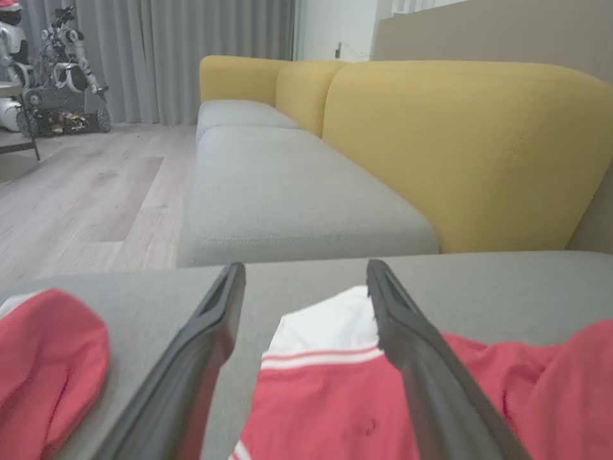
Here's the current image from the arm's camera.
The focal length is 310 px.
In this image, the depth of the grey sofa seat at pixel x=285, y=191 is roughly 0.73 m.
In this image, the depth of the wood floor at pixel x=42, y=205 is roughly 1.38 m.
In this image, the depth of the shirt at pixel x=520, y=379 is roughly 0.26 m.
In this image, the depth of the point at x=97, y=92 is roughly 2.72 m.
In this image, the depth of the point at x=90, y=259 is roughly 1.05 m.
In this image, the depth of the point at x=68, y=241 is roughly 1.13 m.
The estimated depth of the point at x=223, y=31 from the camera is 3.18 m.
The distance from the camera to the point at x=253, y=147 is 1.08 m.
